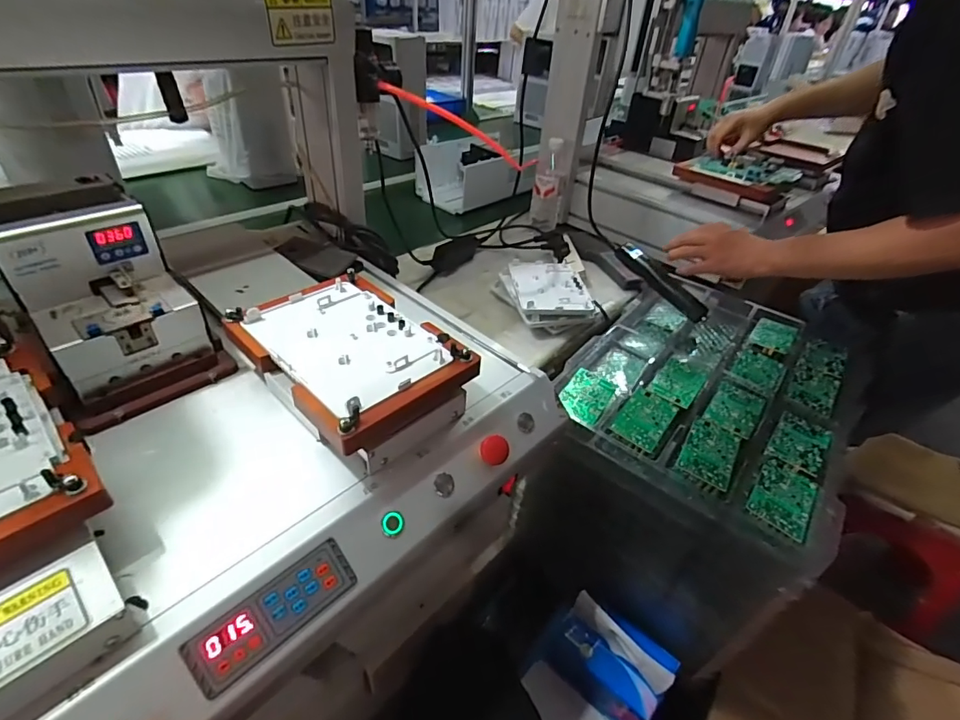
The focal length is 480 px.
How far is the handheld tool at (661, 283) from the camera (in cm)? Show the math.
Opposite edges: (618, 246), (705, 318)
Actual span across the view ≈ 20.6 cm
Span in the image = sqrt((705 - 618)^2 + (318 - 246)^2) = 113 px
Depth = focal length * actual span / span in the image = 480 * 20.6 / 113 = 87.5 cm
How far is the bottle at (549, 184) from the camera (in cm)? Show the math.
Opposite edges: (554, 136), (543, 230)
Actual span across the view ≈ 22.1 cm
Span in the image = sqrt((554 - 543)^2 + (230 - 136)^2) = 95 px
Depth = focal length * actual span / span in the image = 480 * 22.1 / 95 = 111.7 cm
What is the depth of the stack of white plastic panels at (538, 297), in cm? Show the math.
Opposite edges: (493, 293), (590, 293)
Actual span across the view ≈ 18.5 cm
Span in the image = 590 - 493 = 97 px
Depth = focal length * actual span / span in the image = 480 * 18.5 / 97 = 91.5 cm
